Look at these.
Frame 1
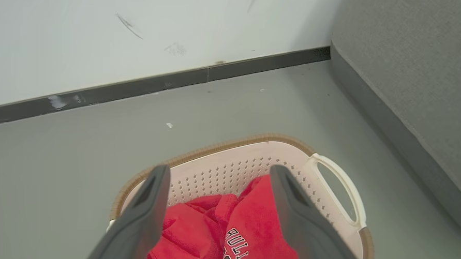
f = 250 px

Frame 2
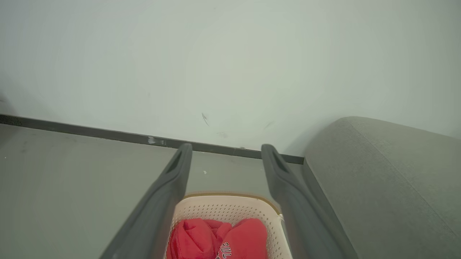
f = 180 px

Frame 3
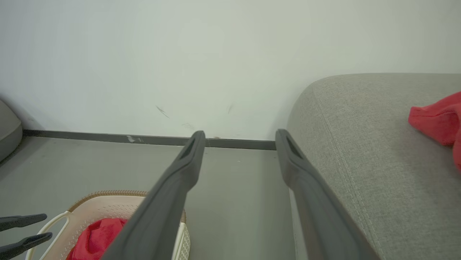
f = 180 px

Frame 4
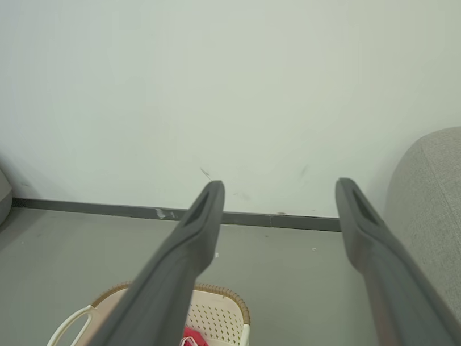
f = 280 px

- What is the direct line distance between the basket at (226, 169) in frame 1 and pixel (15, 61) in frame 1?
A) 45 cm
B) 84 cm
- A
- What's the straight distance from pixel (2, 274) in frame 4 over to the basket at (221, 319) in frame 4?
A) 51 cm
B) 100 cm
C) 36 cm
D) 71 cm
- D
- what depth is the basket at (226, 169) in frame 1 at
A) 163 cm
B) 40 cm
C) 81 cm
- B
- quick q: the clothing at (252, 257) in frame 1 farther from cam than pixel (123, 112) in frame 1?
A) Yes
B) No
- B
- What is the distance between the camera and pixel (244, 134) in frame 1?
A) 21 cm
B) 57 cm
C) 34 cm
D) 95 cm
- B
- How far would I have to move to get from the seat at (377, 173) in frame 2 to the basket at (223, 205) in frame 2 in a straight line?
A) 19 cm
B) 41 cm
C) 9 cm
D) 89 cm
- B
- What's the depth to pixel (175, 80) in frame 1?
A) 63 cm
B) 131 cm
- A
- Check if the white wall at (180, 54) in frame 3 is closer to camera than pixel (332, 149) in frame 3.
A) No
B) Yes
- A
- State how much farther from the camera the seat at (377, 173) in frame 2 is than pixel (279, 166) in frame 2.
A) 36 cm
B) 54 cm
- A
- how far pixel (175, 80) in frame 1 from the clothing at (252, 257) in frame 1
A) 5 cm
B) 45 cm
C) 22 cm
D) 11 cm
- B
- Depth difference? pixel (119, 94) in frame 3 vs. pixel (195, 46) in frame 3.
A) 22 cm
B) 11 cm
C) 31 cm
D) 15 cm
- D
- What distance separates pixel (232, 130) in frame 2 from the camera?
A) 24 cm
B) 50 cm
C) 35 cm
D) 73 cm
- D
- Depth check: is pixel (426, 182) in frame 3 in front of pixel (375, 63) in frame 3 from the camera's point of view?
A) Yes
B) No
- A
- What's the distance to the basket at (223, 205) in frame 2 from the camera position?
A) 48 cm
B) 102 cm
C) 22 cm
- A
